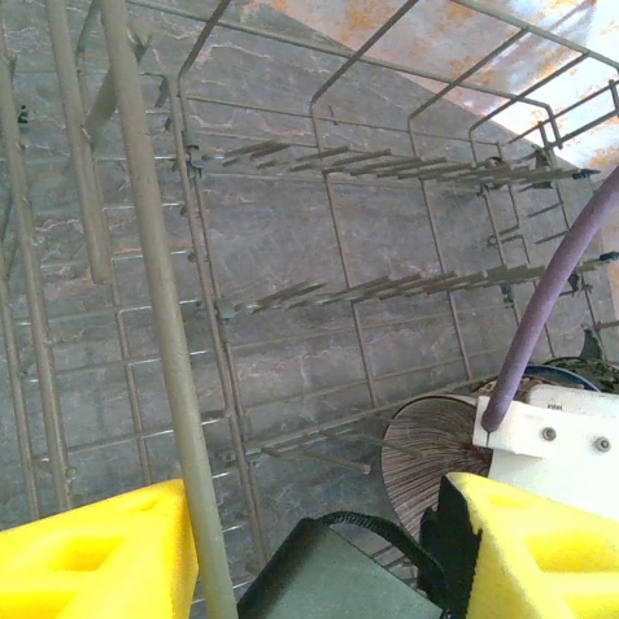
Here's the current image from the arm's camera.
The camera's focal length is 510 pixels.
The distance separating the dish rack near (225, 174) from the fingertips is 329 mm.
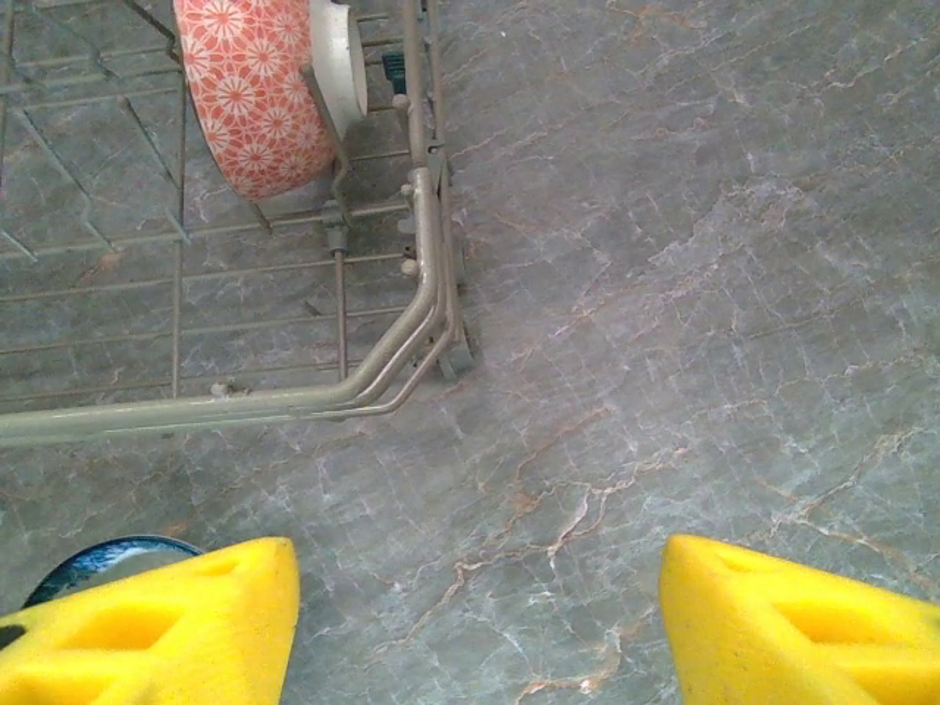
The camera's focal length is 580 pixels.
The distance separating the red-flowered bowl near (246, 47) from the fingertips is 210 mm.
